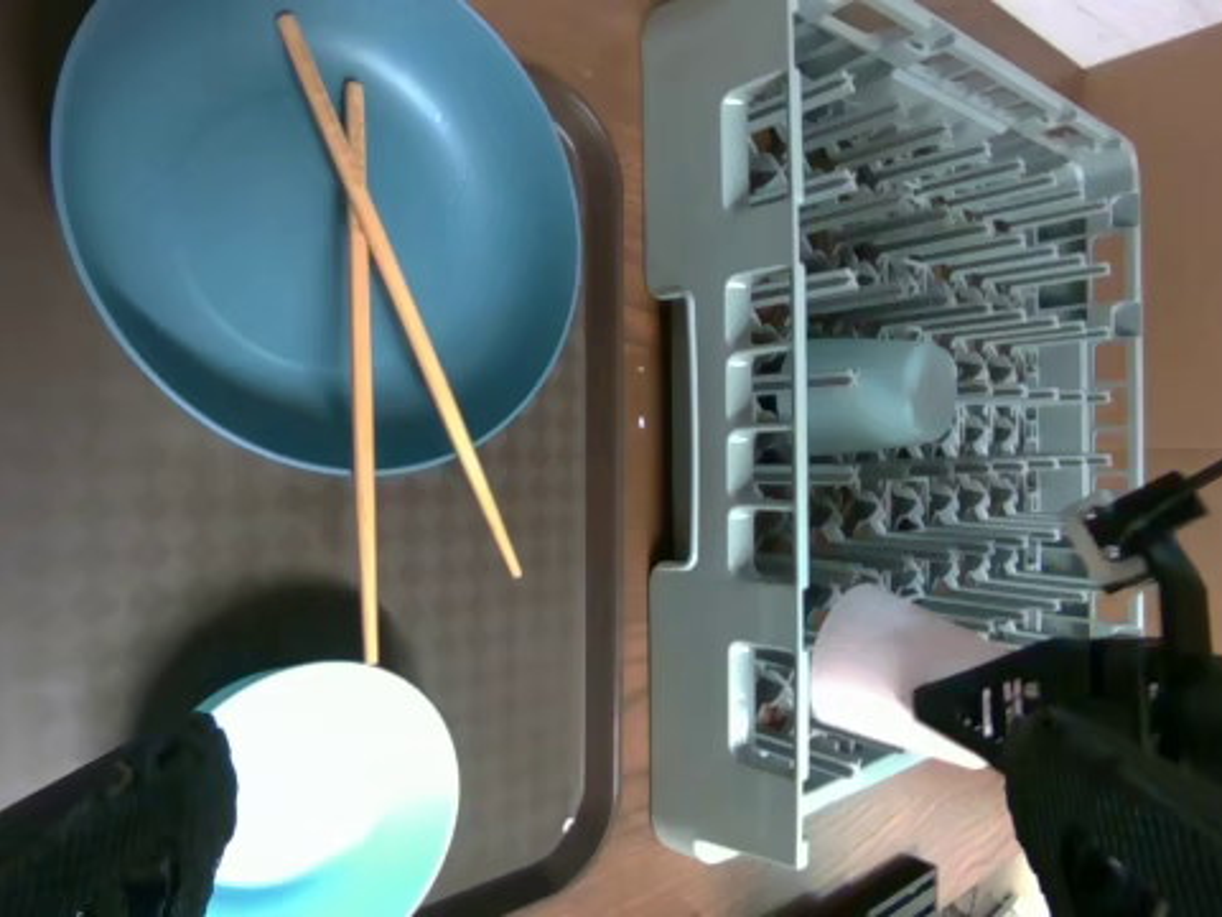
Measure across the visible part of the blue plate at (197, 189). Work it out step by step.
Physical span ≈ 19.7 cm
Edges: (67, 236), (579, 236)
Span in pixels = 579 - 67 = 512 px
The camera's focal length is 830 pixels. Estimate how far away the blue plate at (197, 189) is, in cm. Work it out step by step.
Distance from the camera = focal length × physical span / span in pixels = 830 × 19.7 / 512 = 31.9 cm
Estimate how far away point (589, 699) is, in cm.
43.9
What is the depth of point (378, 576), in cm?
36.4
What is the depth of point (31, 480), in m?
0.281
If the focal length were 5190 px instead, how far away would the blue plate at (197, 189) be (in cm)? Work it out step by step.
Distance from the camera = focal length × physical span / span in pixels = 5190 × 19.7 / 512 = 199.7 cm
